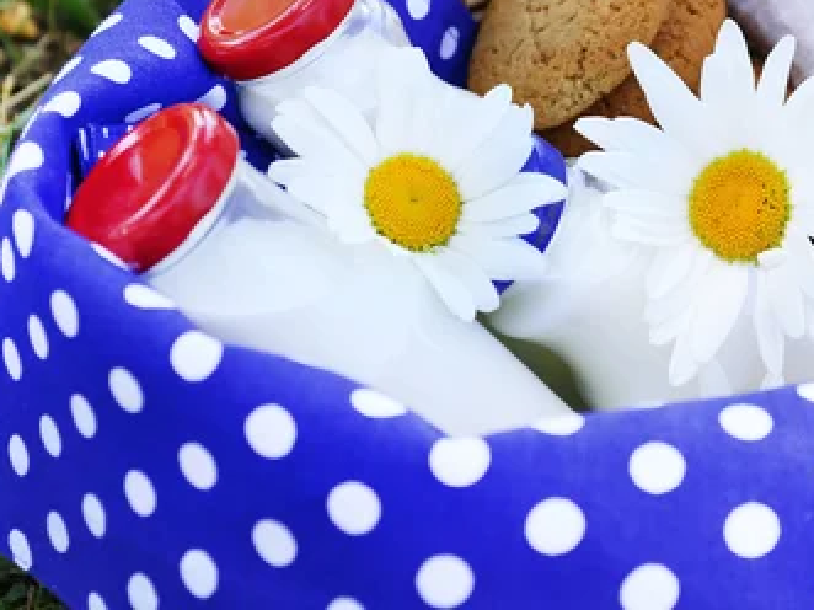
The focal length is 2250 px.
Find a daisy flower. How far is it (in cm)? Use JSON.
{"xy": [738, 200], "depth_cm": 58.2}
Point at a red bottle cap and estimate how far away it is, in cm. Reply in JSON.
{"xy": [156, 185], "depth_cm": 55.9}
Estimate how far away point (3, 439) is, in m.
0.569
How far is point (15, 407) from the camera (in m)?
0.563
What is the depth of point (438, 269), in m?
0.582
